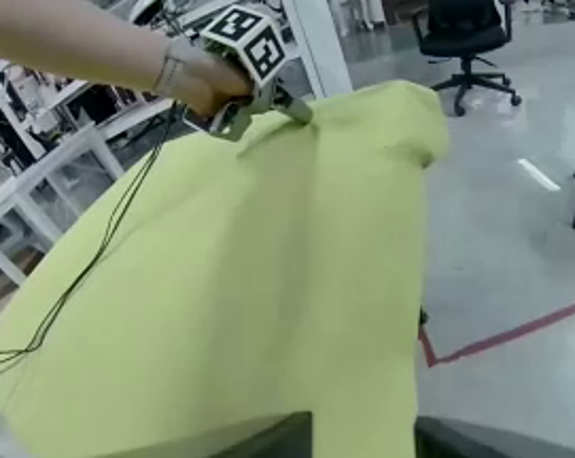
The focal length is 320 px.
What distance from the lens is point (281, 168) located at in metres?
0.43

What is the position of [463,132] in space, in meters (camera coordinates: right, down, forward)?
(0.950, -0.566, 1.583)

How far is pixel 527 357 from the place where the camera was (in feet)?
2.06

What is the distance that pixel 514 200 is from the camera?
3.459 feet

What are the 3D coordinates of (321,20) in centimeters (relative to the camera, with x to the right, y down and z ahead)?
(17.8, -146.6, 207.5)

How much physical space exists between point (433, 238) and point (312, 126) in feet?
2.58

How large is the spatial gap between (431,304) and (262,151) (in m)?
0.70

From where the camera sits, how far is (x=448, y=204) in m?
1.19

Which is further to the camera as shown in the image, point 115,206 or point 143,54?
point 115,206

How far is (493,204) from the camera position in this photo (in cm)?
108.6

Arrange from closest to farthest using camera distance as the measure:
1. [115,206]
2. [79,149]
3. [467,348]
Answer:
1. [115,206]
2. [467,348]
3. [79,149]

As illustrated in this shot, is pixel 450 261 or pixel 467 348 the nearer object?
pixel 467 348

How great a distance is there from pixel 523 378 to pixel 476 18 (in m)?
2.20

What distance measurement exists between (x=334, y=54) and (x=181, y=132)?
1.39 meters

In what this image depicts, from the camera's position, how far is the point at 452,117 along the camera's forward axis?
1.75 meters

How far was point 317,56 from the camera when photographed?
7.293 ft

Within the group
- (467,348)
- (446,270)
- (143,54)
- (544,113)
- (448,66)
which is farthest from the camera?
(448,66)

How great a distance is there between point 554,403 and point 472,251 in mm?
568

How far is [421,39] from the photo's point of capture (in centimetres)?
180.5

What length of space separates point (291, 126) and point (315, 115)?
0.04 metres

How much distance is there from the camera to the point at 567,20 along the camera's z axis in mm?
2043

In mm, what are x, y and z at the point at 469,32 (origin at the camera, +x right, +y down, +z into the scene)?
(1059, -1269, 1645)

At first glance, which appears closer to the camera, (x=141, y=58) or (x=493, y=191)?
(x=141, y=58)
